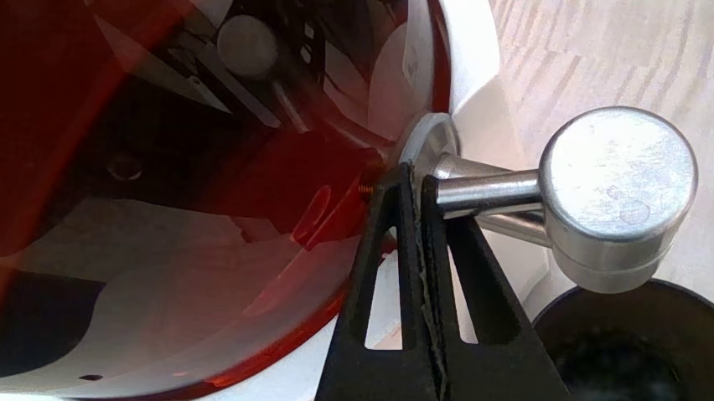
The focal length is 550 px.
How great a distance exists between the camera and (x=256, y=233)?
108 mm

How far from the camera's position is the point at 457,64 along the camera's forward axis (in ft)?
0.481

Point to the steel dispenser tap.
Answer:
[616,192]

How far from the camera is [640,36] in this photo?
38.4 centimetres

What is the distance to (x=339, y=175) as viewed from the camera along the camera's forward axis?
0.115 metres

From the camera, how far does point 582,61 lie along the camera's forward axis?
0.395 meters

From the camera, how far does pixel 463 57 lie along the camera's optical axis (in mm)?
147

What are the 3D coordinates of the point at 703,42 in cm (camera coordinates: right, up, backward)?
(23.3, 10.7, -36.6)

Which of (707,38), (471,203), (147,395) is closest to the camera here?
(471,203)

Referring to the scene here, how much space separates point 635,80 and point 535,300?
0.170 meters

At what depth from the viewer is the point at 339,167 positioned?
11.5cm

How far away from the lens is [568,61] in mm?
399

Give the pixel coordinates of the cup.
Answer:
[654,389]

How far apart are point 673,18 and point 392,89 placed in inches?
13.68

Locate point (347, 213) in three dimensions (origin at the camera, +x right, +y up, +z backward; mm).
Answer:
(-2, -3, -122)

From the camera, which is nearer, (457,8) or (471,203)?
(471,203)

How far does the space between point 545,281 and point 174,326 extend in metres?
0.279

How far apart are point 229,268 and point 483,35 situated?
0.094 m

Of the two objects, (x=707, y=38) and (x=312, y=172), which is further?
(x=707, y=38)
